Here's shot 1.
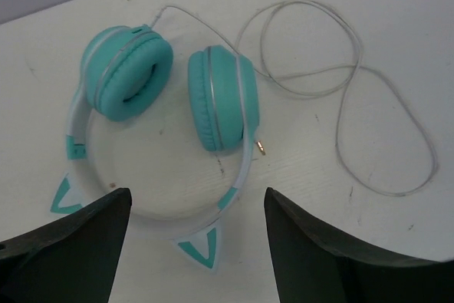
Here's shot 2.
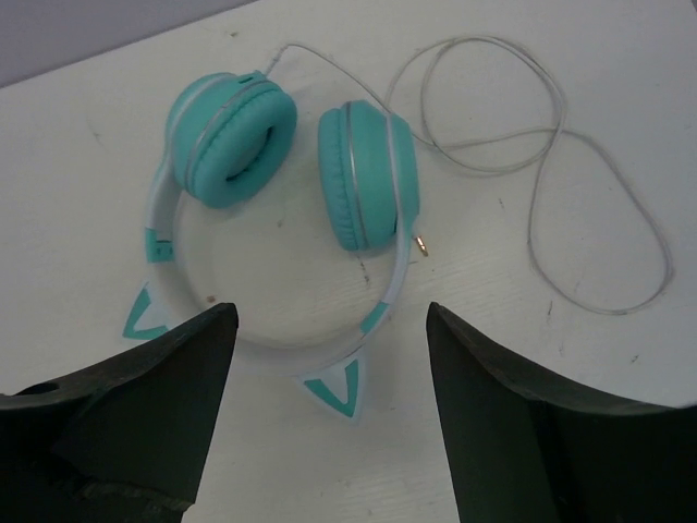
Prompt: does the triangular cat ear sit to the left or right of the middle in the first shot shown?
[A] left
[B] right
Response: A

